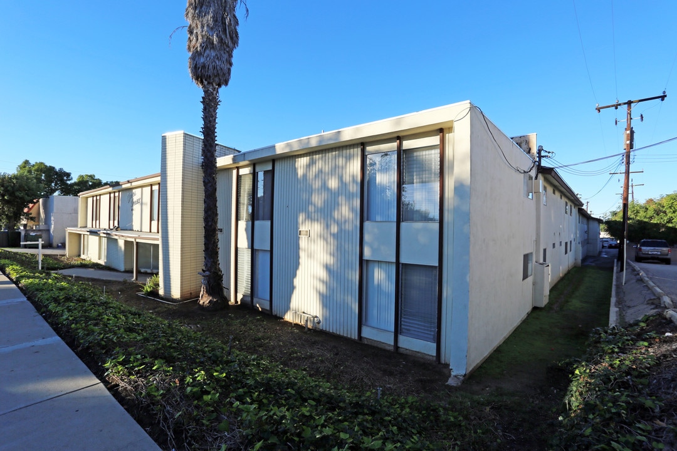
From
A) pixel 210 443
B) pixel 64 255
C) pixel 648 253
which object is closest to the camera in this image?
pixel 210 443

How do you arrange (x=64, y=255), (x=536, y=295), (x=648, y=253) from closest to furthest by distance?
(x=536, y=295)
(x=648, y=253)
(x=64, y=255)

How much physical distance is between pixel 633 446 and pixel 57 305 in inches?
315

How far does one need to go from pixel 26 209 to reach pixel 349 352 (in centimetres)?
4552

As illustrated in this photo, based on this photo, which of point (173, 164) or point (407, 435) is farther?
point (173, 164)

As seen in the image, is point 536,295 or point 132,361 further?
point 536,295

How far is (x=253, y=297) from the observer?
10.2 meters

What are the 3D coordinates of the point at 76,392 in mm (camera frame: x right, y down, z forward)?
(-2516, 1602, 2869)

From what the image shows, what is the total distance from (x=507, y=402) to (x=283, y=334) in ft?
17.1

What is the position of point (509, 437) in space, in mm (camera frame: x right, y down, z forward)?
(2100, 2599, 3664)

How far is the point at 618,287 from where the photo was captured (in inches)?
479

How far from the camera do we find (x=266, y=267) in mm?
9922

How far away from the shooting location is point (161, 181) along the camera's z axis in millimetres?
11797

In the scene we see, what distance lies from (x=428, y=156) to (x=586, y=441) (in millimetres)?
5152

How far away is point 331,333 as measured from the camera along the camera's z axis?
7.90 metres

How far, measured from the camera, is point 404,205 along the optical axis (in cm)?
680

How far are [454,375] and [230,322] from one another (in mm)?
6182

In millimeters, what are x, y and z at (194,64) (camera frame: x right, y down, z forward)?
(-4754, -5291, 9844)

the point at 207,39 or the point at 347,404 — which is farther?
the point at 207,39

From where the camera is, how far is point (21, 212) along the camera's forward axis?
102ft

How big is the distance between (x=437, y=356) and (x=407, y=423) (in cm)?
304

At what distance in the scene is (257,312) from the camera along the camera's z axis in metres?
9.86

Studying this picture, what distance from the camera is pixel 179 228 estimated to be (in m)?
11.2
